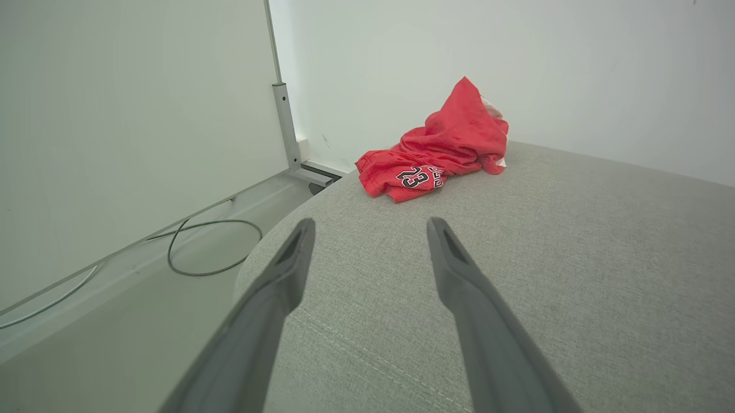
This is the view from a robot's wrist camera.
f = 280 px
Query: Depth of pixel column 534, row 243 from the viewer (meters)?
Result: 0.269
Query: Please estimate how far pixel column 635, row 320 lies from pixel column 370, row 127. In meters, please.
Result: 0.789
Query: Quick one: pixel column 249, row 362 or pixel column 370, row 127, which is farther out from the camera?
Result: pixel column 370, row 127
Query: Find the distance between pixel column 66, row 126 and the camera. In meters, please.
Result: 0.510
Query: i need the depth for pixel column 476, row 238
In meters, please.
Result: 0.281
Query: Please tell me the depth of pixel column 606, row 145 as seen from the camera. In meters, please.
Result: 0.565
